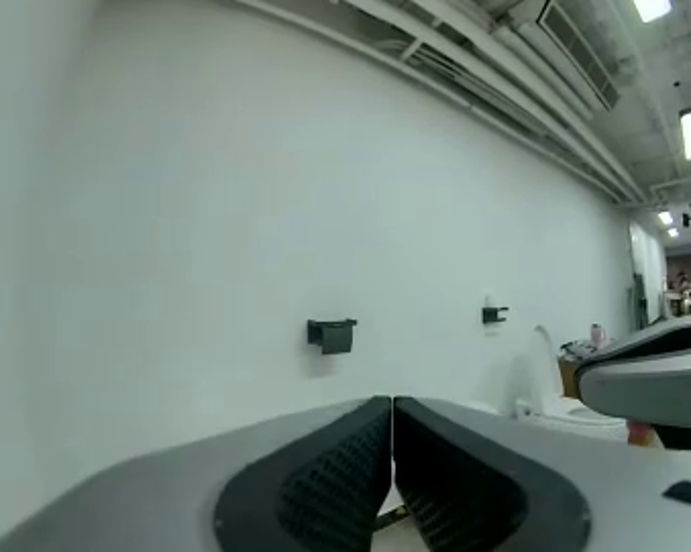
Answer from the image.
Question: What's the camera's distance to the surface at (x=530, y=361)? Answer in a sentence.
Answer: It's about 203 centimeters away.

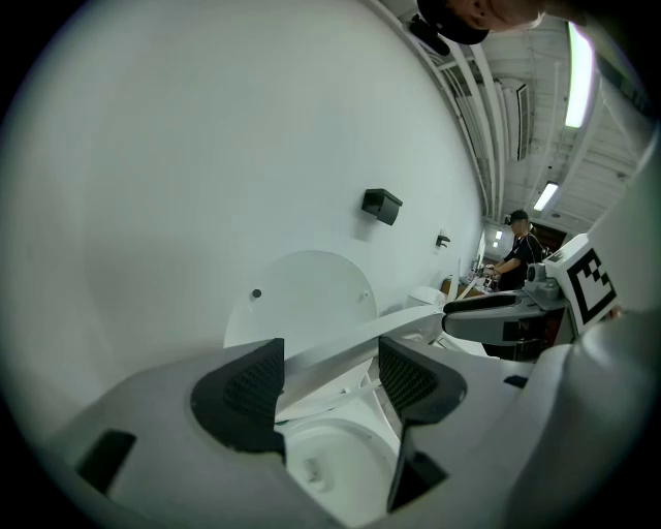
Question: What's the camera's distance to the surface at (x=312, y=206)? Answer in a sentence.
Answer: It's about 56 centimeters away.

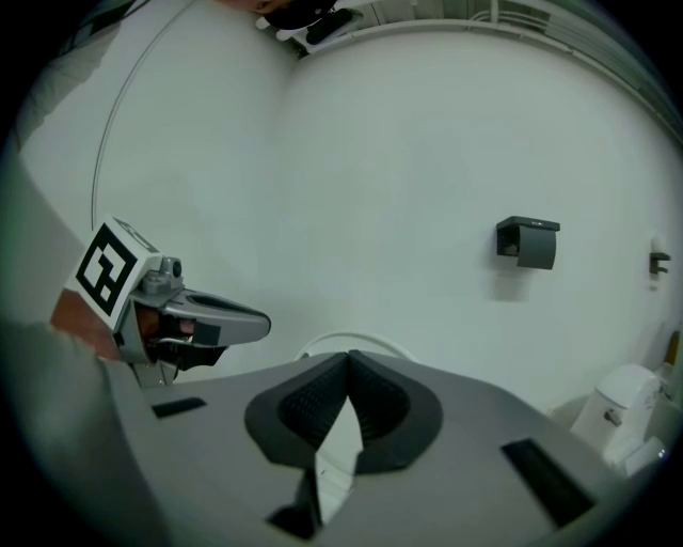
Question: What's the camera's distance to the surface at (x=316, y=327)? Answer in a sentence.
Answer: It's about 65 centimeters away.

